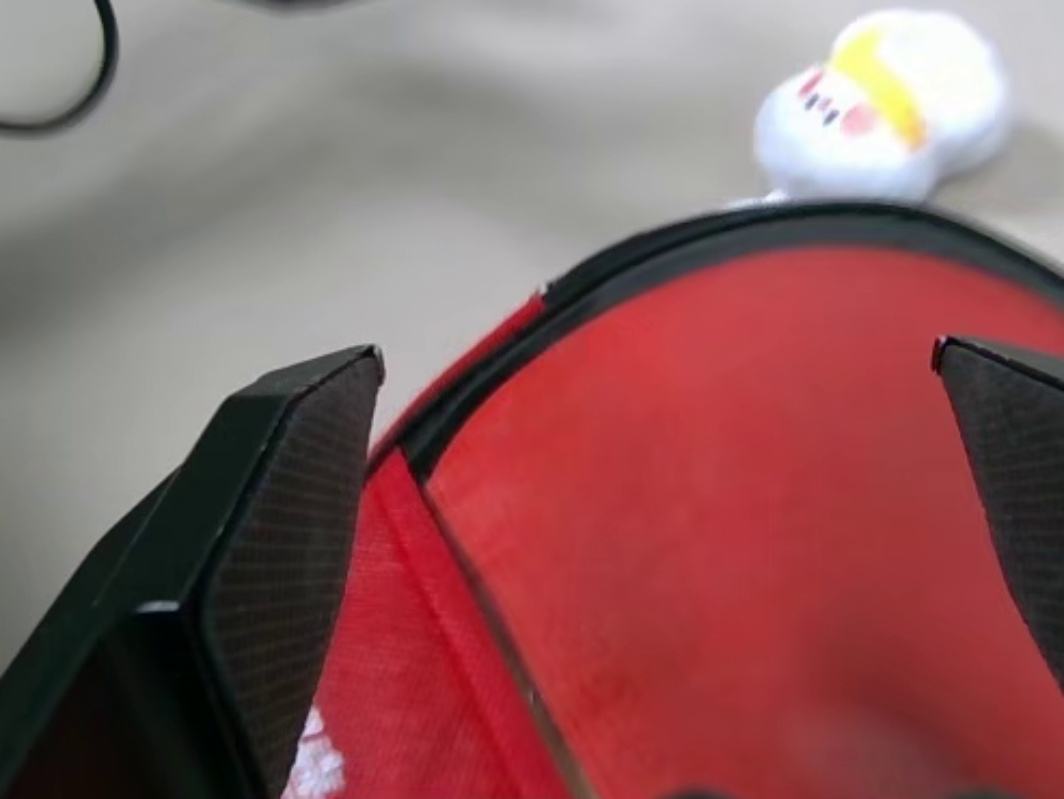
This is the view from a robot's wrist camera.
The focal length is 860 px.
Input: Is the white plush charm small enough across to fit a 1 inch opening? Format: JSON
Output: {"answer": false}
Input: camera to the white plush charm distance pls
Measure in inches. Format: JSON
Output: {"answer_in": 9.1}
